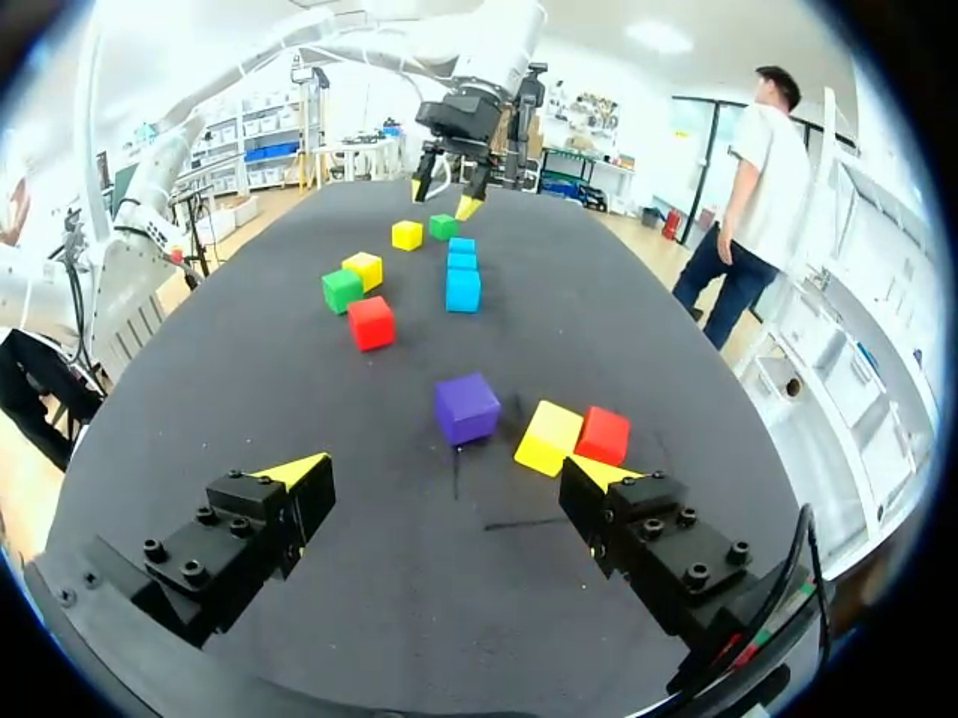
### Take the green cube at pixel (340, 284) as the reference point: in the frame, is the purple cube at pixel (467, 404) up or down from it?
Down.

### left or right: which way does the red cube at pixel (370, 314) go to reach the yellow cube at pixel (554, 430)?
Right.

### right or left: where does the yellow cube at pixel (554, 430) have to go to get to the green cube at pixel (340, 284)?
Left.

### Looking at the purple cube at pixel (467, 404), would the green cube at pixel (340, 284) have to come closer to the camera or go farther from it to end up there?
Closer.

